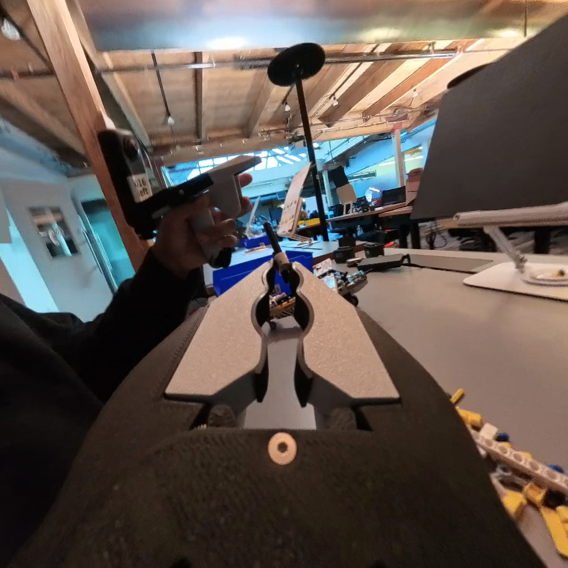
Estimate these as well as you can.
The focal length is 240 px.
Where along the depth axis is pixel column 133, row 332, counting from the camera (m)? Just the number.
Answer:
0.338
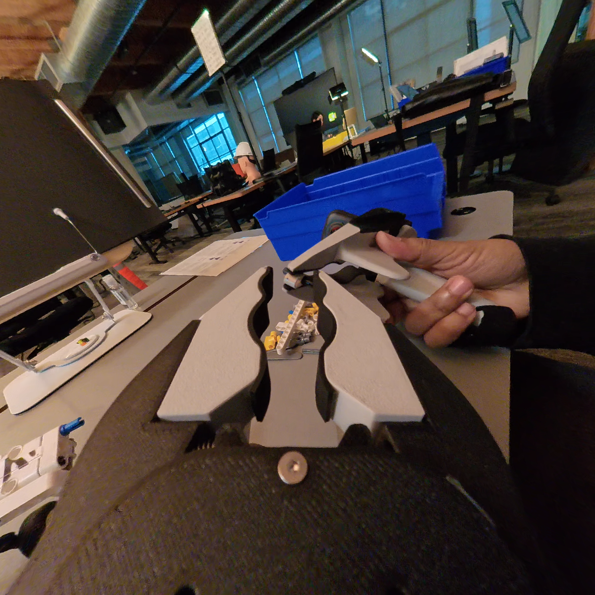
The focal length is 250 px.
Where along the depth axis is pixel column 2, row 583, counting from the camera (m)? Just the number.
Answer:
0.174
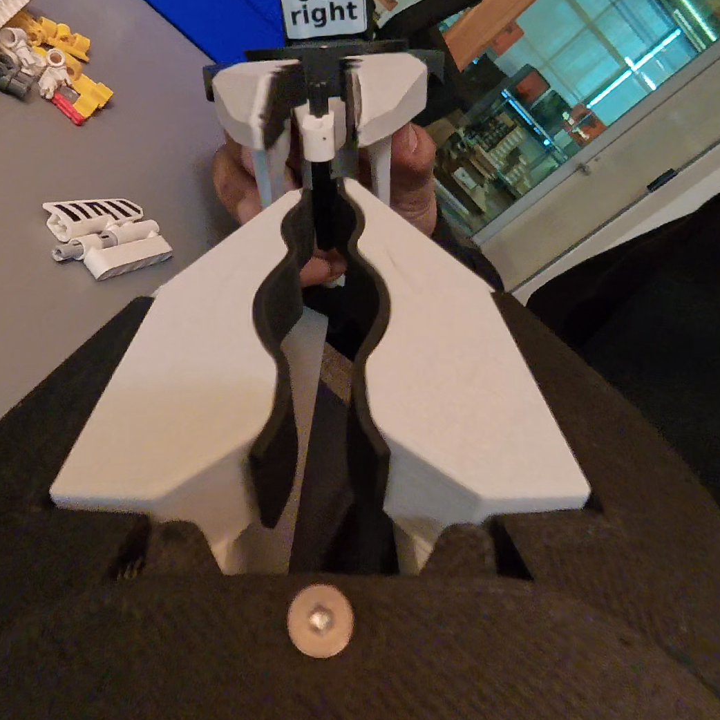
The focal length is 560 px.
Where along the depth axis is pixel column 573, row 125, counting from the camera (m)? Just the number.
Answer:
4.733
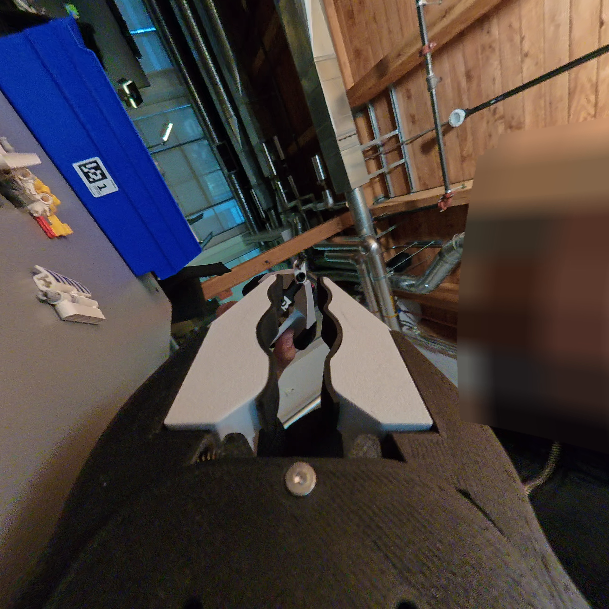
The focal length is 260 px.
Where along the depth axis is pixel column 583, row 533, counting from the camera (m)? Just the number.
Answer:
0.176
